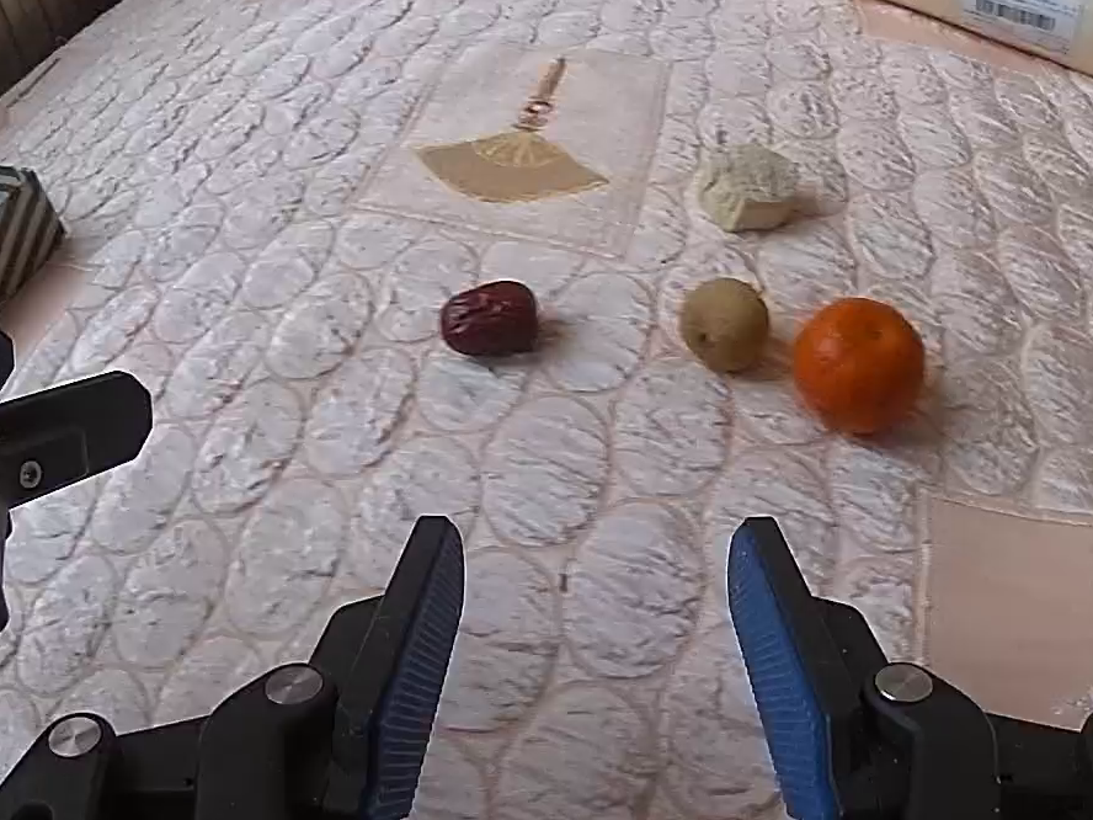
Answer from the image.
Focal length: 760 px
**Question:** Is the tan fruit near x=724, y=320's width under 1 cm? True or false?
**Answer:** false

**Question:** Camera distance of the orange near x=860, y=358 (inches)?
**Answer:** about 6.8 in

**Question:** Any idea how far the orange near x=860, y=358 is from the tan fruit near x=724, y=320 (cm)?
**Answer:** about 3.7 cm

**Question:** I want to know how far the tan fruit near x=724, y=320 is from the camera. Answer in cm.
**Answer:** about 19.3 cm

